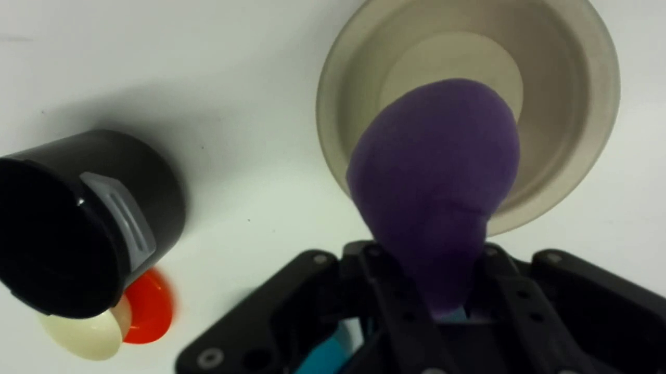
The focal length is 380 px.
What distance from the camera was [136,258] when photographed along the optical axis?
22.8 centimetres

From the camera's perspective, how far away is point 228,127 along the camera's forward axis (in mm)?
273

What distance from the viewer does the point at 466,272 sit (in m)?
0.126

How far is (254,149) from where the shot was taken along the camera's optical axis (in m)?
0.276

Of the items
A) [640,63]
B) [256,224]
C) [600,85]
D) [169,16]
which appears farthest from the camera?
[256,224]

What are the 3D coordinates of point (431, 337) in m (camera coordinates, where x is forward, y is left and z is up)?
(0.081, -0.020, -0.032)

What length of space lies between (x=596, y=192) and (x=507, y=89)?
3.75 inches

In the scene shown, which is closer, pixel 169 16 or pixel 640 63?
pixel 640 63

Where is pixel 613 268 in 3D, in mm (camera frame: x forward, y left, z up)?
(273, -199, -57)

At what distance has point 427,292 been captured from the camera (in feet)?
0.418

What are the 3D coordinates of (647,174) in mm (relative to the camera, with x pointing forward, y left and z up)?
(244, -199, 9)

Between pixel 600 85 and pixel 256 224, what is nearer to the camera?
pixel 600 85

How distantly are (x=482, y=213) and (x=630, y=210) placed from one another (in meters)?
0.199

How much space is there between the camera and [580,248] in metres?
0.271

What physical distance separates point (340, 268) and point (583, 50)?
0.171 m

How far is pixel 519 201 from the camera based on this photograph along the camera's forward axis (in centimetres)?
21.9

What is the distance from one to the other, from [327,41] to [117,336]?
28.8 cm

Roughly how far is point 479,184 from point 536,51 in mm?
141

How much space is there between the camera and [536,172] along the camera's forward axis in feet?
0.717

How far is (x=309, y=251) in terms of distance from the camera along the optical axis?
0.409 ft

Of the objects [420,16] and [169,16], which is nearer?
[420,16]

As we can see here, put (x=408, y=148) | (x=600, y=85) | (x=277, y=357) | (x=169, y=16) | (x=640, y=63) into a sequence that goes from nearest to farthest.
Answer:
(x=277, y=357) < (x=408, y=148) < (x=600, y=85) < (x=640, y=63) < (x=169, y=16)

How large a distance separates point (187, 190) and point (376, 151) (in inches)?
8.43
